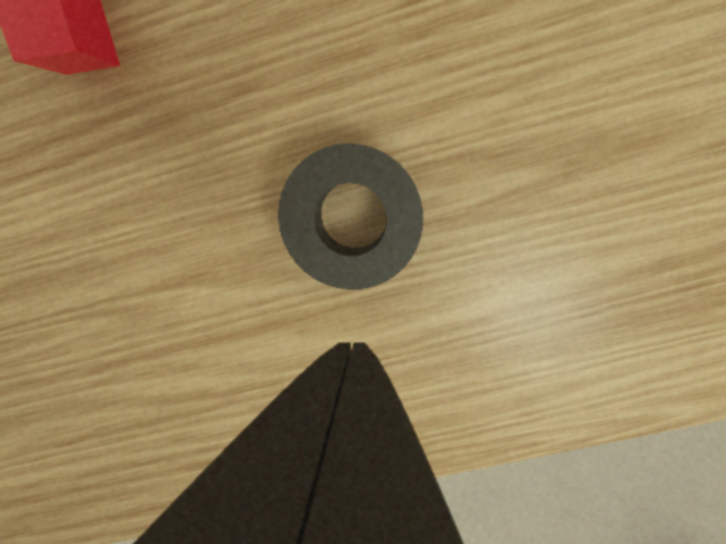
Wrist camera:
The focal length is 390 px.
Which horizontal and vertical shift centers the end effector on the block? (Unit: cm) Roughly is fine. Just the number. Use signs: + is right and down.
(-11, -10)
Which horizontal and vertical shift centers the end effector on the roll of tape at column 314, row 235? (Unit: cm) Roughly is fine. Just the number. Count right and down as positive.
(-2, -3)
Which horizontal and vertical shift centers the end effector on the point at column 714, row 132? (Unit: cm) Roughly is fine. Just the number. Count right and down as positive.
(16, -7)
Which horizontal and vertical shift centers the end effector on the point at column 60, row 87? (Unit: cm) Roughly is fine. Just the number. Use signs: + is right and down.
(-14, -9)
How far must the arm move sideways so the gripper is aligned with the point at column 88, row 362? (Unit: cm) Roughly is fine. Just the number. Positive means right.
-16
If the gripper moves 10cm in the direction it points, is it still short of the roll of tape, or not? True or false?
false
